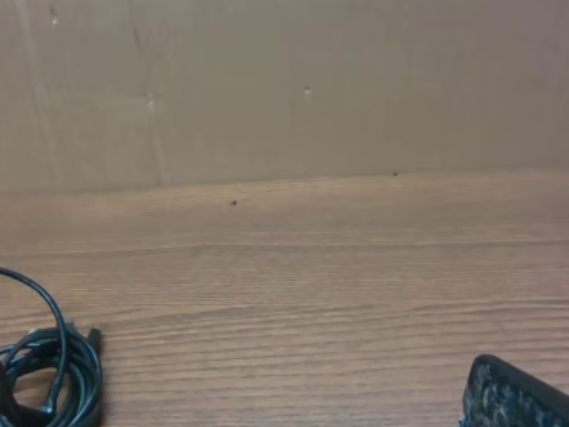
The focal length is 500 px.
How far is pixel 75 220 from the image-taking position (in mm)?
572

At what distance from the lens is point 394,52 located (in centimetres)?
56.7

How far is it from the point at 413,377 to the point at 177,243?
0.885 ft

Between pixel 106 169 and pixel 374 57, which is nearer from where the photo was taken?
pixel 374 57

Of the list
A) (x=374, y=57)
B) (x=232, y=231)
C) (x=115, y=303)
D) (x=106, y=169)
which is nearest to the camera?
(x=115, y=303)

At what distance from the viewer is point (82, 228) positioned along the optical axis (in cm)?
55.0

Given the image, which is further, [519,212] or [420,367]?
[519,212]

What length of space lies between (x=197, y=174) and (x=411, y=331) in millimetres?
356

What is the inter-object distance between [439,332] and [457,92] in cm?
31.9

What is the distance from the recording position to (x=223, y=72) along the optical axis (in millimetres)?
577

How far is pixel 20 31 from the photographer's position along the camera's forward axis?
0.553m

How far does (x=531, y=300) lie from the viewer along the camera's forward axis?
403mm

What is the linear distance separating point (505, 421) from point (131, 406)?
0.288m

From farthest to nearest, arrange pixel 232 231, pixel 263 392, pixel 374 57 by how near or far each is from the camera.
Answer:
1. pixel 374 57
2. pixel 232 231
3. pixel 263 392

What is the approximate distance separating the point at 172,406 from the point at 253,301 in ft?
0.387

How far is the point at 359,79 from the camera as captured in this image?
58.0 centimetres

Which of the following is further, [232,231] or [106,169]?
[106,169]

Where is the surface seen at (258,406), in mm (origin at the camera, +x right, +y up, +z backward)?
(-18, -122, -321)

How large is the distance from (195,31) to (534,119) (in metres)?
0.401

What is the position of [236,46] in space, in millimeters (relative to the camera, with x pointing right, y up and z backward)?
(-56, 191, -563)

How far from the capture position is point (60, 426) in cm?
28.9

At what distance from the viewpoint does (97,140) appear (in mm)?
615

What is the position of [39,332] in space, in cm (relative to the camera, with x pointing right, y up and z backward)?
(-17.5, -8.5, -34.0)
